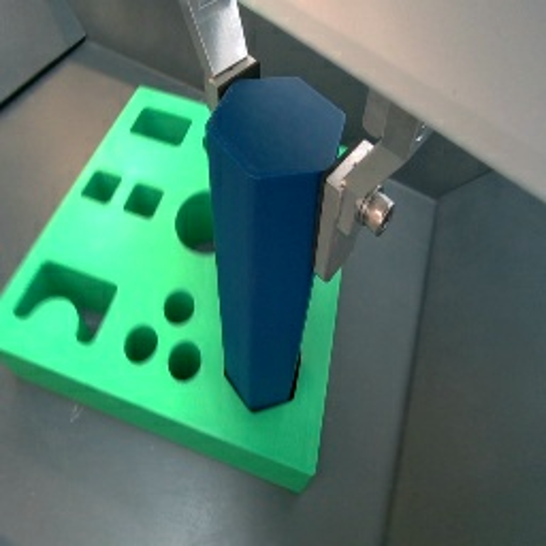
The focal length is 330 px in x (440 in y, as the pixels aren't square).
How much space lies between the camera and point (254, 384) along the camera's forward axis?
0.193m

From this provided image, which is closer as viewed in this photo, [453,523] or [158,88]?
[453,523]

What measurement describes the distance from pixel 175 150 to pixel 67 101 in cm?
20.1

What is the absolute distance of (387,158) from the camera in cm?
10.1

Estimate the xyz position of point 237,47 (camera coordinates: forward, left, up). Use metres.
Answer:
(0.136, 0.012, 0.070)

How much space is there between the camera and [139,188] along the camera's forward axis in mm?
286

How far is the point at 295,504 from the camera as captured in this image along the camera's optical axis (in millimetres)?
230

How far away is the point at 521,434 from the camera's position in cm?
19.7

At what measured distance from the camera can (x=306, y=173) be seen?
10.7cm

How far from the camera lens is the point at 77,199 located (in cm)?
27.1

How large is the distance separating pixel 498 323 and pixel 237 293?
0.207 m

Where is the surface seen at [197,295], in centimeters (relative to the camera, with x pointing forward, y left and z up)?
(24.0, 5.0, -1.2)

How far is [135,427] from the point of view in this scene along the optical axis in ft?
0.801

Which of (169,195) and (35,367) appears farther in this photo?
(169,195)

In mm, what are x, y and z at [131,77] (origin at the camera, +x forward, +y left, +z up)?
(434, 178, 192)

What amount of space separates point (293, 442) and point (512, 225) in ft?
0.775

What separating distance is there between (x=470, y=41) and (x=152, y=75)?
456 mm

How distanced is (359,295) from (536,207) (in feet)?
0.501

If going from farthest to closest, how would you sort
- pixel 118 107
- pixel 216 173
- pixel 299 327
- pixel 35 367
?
1. pixel 118 107
2. pixel 35 367
3. pixel 299 327
4. pixel 216 173

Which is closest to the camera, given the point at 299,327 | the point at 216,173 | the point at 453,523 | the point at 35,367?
the point at 216,173

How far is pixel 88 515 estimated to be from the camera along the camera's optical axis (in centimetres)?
21.8

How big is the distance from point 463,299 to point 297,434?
0.172m

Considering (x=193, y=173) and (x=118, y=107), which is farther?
(x=118, y=107)
